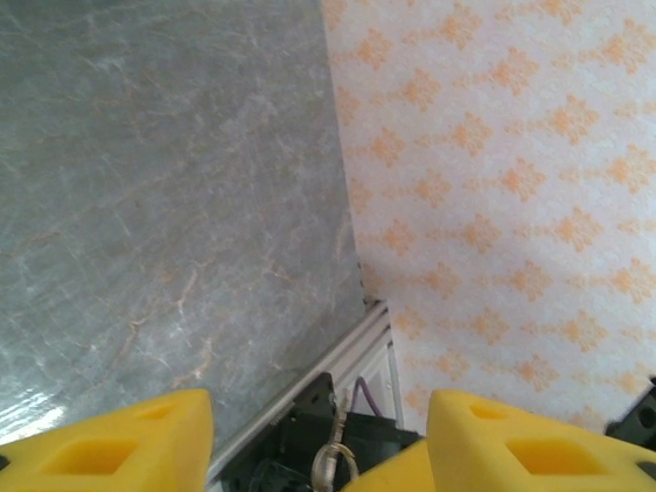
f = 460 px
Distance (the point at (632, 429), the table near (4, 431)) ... 0.307 metres
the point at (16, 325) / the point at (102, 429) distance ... 0.245 metres
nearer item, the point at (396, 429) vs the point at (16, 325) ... the point at (16, 325)
